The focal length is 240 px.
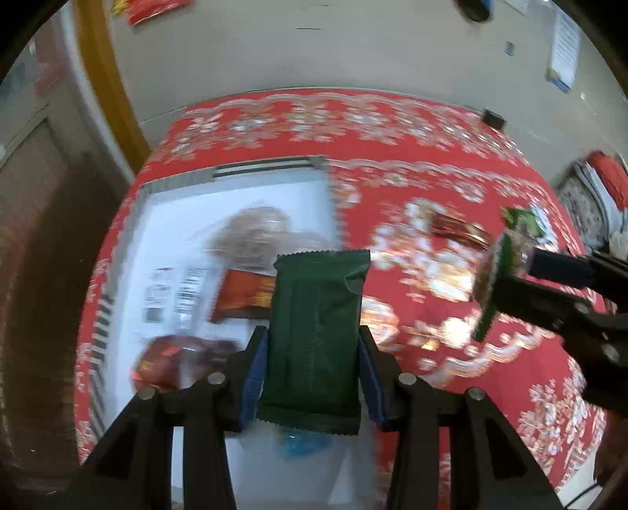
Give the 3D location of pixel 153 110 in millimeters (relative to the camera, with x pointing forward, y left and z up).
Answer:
(422, 405, 413)

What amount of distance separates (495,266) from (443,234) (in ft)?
0.515

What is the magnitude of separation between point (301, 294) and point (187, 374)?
0.098 m

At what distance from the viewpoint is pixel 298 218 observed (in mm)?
240

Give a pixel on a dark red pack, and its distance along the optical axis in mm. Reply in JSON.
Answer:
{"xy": [177, 361], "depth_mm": 135}

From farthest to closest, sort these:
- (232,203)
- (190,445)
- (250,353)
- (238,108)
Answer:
(238,108) → (232,203) → (250,353) → (190,445)

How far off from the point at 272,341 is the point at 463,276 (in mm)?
205

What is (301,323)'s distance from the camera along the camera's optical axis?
11.3 cm

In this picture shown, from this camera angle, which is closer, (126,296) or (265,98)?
(126,296)

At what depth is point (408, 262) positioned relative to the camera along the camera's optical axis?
220mm

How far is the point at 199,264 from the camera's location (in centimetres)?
21.4

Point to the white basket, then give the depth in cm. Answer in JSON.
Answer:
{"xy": [236, 184], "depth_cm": 25.5}

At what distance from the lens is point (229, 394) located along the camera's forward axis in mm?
71

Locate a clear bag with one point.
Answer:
(255, 235)

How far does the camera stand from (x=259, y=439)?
145mm

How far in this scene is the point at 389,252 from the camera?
0.225 m

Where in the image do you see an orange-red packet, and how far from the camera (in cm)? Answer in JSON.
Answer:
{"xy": [245, 292], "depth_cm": 17.2}

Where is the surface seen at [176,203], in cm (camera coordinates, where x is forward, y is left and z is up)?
(25.4, 16.3, 8.1)

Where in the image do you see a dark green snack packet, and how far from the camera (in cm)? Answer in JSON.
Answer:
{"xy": [316, 337], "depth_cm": 10.9}

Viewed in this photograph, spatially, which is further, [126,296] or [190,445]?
[126,296]

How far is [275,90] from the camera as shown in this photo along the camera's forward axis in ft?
1.439

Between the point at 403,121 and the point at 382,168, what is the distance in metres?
0.187
